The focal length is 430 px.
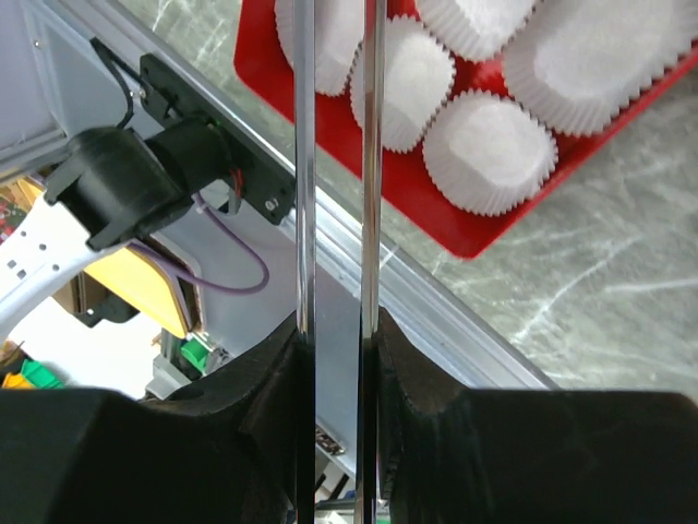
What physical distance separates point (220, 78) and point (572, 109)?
29.3 cm

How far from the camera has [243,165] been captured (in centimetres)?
41.6

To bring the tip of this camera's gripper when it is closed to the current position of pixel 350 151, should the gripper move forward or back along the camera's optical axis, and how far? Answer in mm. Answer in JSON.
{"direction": "forward", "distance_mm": 130}

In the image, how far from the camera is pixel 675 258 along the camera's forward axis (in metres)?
0.254

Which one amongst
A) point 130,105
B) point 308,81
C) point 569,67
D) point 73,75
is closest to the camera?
point 308,81

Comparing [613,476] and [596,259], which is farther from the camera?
[596,259]

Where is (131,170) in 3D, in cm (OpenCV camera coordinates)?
(-17.3, -6.8, 32.7)

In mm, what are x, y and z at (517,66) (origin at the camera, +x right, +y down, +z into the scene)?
(84, -102, 224)

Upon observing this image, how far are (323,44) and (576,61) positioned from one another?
15.0 cm

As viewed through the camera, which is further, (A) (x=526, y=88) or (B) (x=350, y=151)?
(B) (x=350, y=151)

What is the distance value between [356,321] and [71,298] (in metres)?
0.736

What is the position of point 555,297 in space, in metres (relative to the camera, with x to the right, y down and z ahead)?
(0.148, 0.028, 0.319)

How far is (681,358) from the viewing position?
0.292m

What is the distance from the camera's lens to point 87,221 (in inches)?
13.10

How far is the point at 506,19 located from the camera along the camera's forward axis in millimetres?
215

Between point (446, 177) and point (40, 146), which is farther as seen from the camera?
point (40, 146)

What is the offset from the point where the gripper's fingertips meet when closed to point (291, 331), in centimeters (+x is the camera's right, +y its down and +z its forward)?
(-1.2, 0.0, -3.8)

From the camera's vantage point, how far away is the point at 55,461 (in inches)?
1.21

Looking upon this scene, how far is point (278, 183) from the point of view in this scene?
40.5 centimetres

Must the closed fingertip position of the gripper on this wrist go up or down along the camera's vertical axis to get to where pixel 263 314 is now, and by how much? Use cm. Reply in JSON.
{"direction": "down", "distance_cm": 5.9}

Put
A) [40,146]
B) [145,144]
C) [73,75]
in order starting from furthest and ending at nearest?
[40,146] → [73,75] → [145,144]

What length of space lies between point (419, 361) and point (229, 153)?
36.8 cm

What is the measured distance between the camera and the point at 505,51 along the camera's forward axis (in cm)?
22.0

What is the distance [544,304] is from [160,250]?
51.5cm

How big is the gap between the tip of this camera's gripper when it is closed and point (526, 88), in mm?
165

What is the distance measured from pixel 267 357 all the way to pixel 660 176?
24.2cm

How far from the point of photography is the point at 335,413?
67.7 cm
